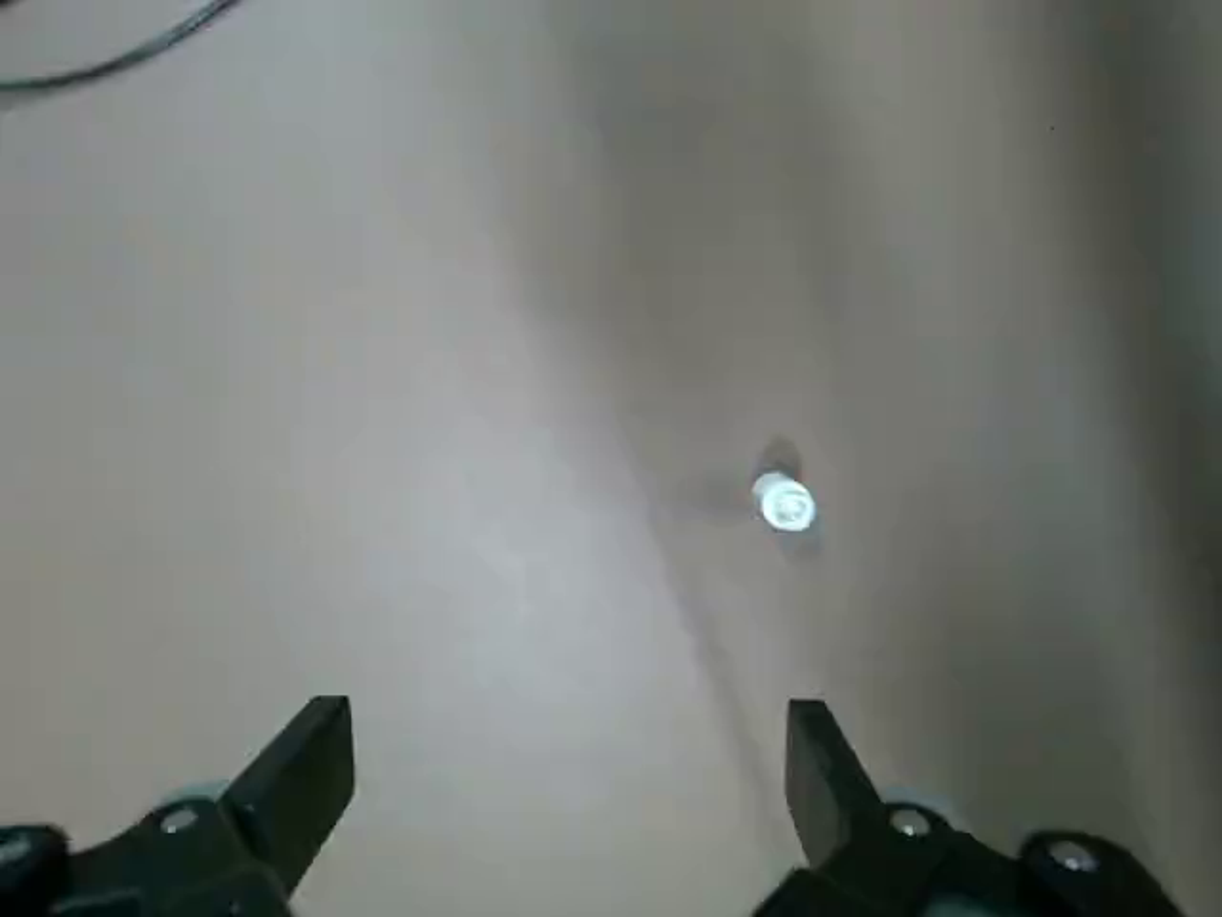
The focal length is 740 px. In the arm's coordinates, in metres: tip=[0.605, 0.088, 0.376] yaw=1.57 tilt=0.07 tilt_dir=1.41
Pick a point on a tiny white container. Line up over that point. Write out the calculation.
Tiny white container: pixel (785, 505)
Where the gripper would land: (575, 467)
Offset right in the picture: about 0.139 m
Offset up in the picture: about -0.021 m
Picture right, in the arm's axes = (cos(yaw), sin(yaw)) = (cos(1.57), sin(1.57)) = (0.001, 1.000)
Picture up, in the arm's axes = (-sin(yaw), cos(yaw)) = (-1.000, 0.001)
Move = offset right * picture right + offset up * picture up = 0.139 * (0.001, 1.000) + (-0.021) * (-1.000, 0.001) = (0.021, 0.139) m
Target = tip + move = (0.605, 0.088) + (0.021, 0.139) = (0.626, 0.227) m
Length of the move = sqrt(0.021^2 + 0.139^2) = 0.141 m
Already lined up (within 0.02 m)? 0.141 >= 0.02, so no
